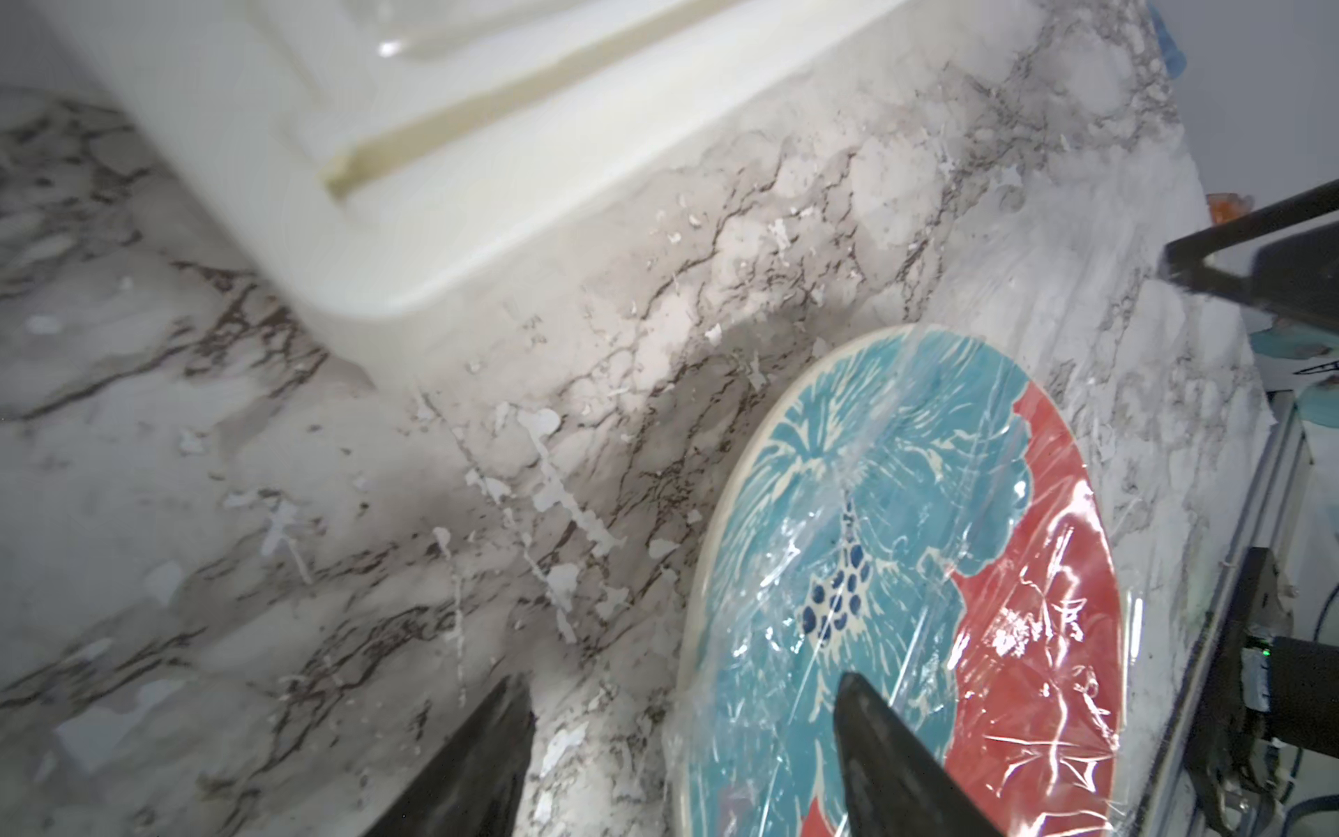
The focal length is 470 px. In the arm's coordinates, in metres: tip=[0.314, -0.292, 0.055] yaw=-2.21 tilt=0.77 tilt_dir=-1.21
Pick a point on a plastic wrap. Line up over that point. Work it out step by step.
Plastic wrap: pixel (909, 556)
Where the gripper would land: (609, 642)
Error right in the image ≈ 0.110 m
Error up in the image ≈ 0.018 m
Image right, in the arm's axes = (cos(yaw), sin(yaw)) = (cos(-2.21), sin(-2.21)) = (-0.597, -0.803)
Image up, in the arm's axes = (-sin(yaw), cos(yaw)) = (0.803, -0.597)
Move = error right × image right + error up × image up = 0.110 × (-0.597, -0.803) + 0.018 × (0.803, -0.597) = (-0.051, -0.099) m
Target = tip + move = (0.314, -0.292) + (-0.051, -0.099) = (0.263, -0.391) m
Length of the move = √((-0.051)² + (-0.099)²) = 0.111 m
Lined up already (within 0.02 m)? 0.111 ≥ 0.02, so no
